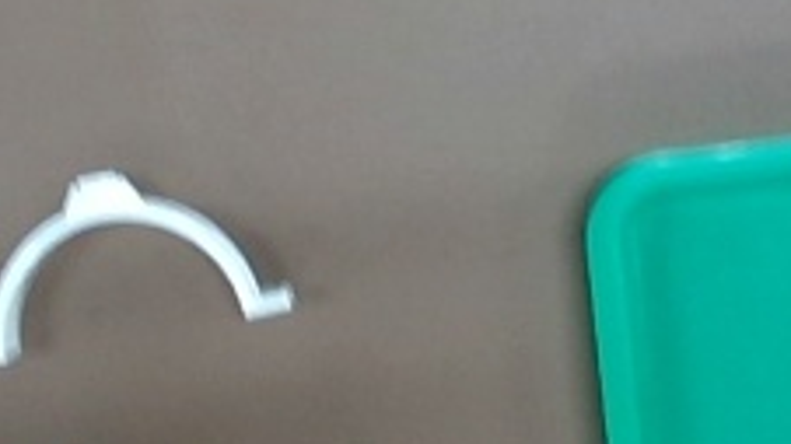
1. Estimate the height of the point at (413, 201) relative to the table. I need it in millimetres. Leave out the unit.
0
